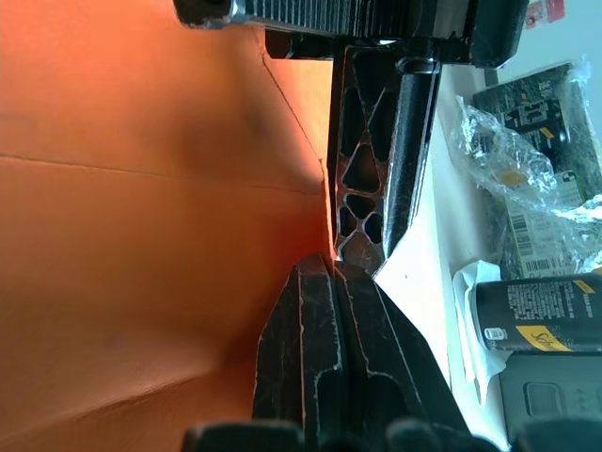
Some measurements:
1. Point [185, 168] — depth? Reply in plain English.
From the lens, point [185, 168] is about 9.5 centimeters away.
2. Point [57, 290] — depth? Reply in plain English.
From the lens, point [57, 290] is about 6.8 centimeters away.
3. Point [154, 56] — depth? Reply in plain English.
From the lens, point [154, 56] is about 9.3 centimeters away.
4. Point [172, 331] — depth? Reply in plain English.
From the lens, point [172, 331] is about 8.2 centimeters away.
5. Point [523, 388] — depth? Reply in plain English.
From the lens, point [523, 388] is about 31.6 centimeters away.
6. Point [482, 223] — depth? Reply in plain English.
From the lens, point [482, 223] is about 38.5 centimeters away.
